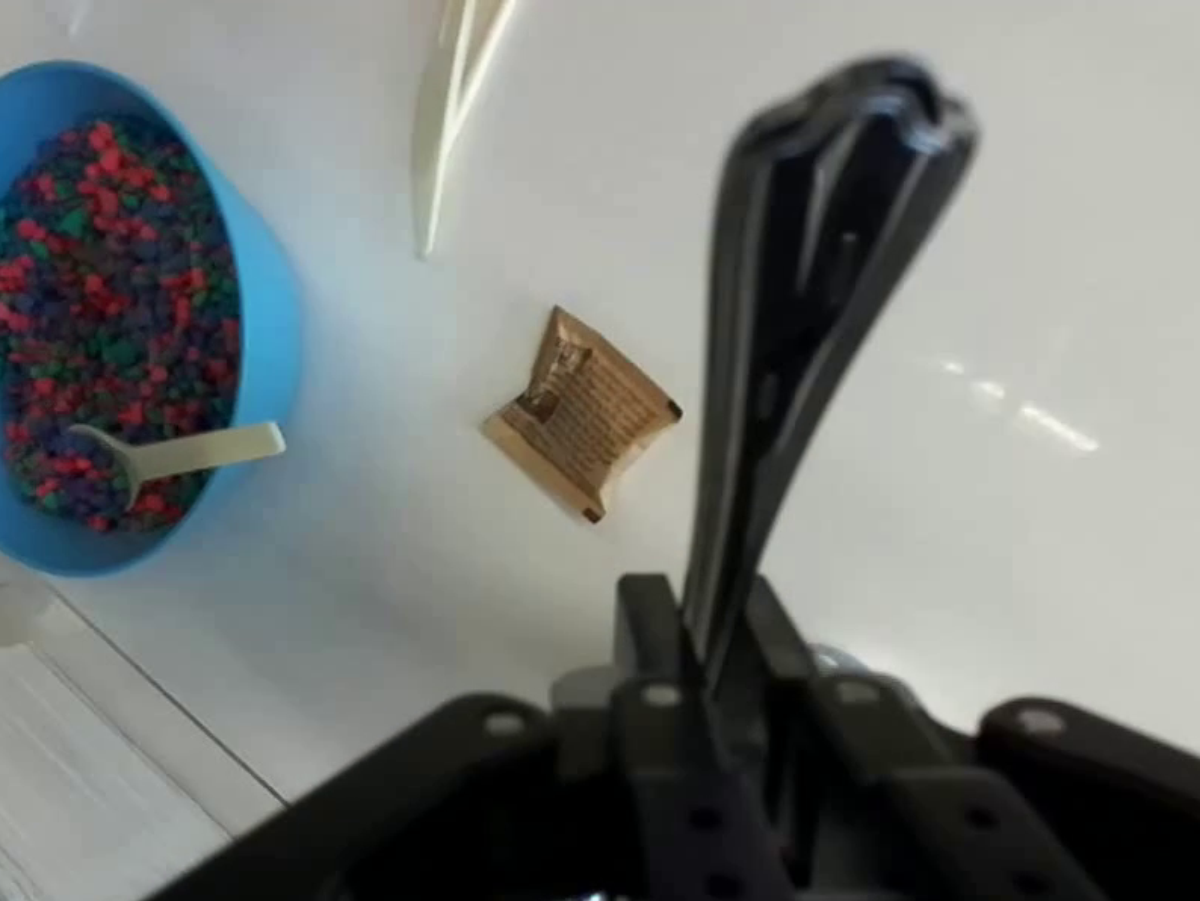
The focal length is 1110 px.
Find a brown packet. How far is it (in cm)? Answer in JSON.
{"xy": [591, 413], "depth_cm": 36.1}
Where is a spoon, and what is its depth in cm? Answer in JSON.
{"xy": [242, 443], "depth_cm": 34.1}
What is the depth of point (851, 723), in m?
0.122
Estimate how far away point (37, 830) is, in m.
0.420
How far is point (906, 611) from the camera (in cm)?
32.8
